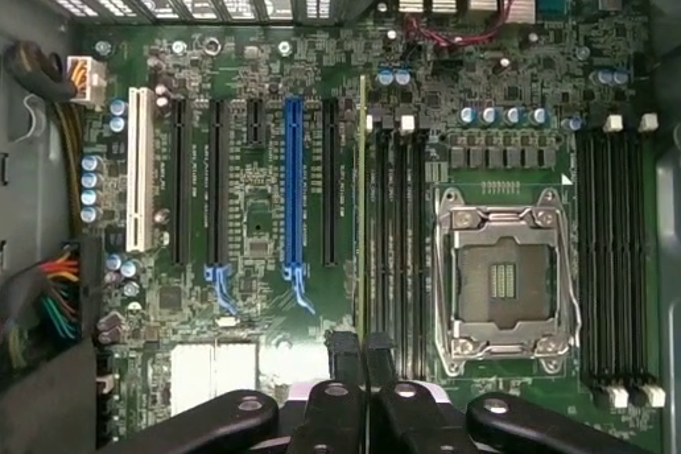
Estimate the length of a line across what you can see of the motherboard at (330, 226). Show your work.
True size ≈ 31.3 cm
Opposite edges: (90, 232), (654, 219)
Apparent size = √((654 - 90)² + (232 - 219)²) = 564 px
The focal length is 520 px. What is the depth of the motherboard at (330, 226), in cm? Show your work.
Distance from the camera = focal length × true size / apparent size = 520 × 31.3 / 564 = 28.9 cm
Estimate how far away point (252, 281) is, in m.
0.283
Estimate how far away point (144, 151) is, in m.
0.272
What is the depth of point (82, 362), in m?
0.241
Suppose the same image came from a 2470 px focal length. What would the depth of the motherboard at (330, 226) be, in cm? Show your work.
Distance from the camera = focal length × true size / apparent size = 2470 × 31.3 / 564 = 137.1 cm
